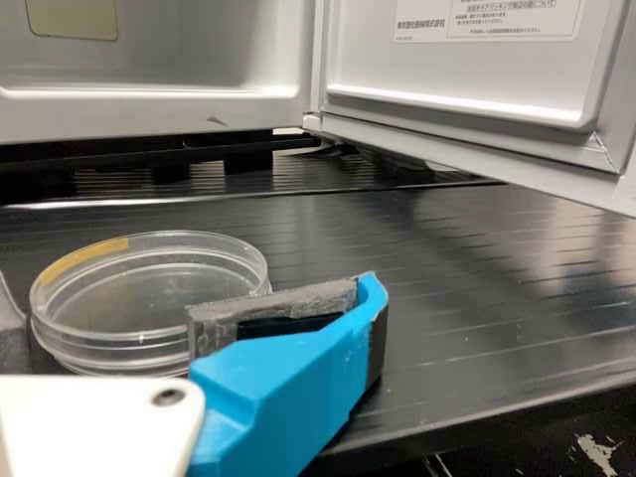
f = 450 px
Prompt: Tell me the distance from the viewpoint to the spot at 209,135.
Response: 0.46 m

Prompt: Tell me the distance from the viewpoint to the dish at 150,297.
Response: 0.21 m

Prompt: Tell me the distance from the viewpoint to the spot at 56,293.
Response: 0.19 m

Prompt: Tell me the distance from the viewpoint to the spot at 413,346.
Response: 0.19 m

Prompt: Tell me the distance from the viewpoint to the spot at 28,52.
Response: 0.57 m

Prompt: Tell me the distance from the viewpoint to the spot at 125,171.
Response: 0.44 m

